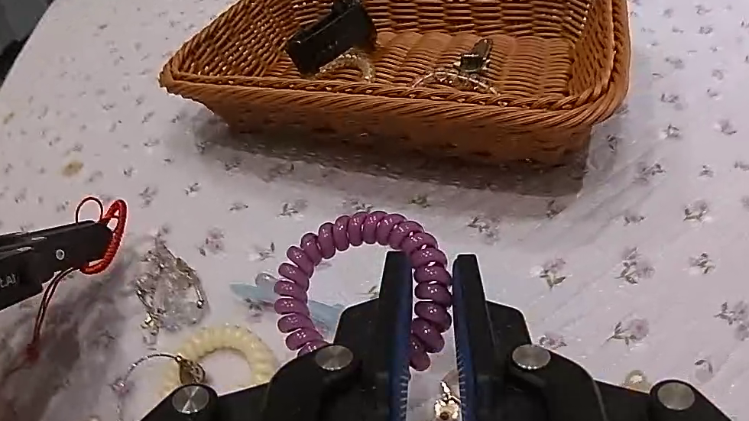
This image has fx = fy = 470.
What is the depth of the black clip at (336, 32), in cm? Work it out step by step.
True size ~ 6.0 cm
Edge pixels: (292, 59), (368, 13)
Apparent size = sqrt((368 - 292)**2 + (59 - 13)**2) = 89 px
Depth = focal length * true size / apparent size = 470 * 6.0 / 89 = 31.7 cm
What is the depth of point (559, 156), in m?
0.232
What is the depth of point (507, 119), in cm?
19.2
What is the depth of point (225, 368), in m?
0.169
